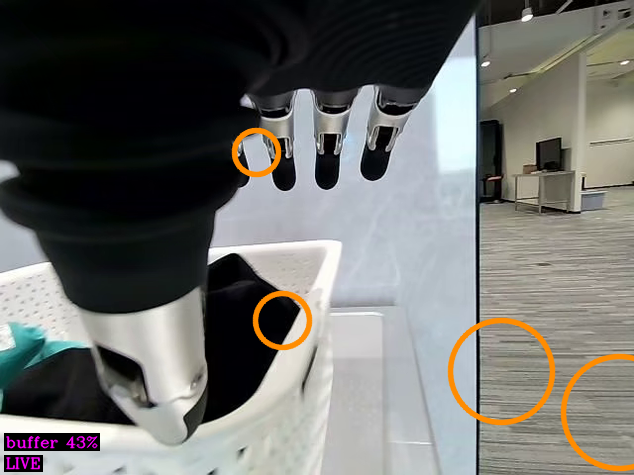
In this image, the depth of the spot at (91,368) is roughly 14.8 cm.
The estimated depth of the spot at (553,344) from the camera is 133.0 cm.
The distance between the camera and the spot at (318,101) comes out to 14.4 cm.
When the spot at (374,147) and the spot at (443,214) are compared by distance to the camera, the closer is the spot at (374,147).
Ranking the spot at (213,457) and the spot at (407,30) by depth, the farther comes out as the spot at (213,457).
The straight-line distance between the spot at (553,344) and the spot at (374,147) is 162.5 cm.
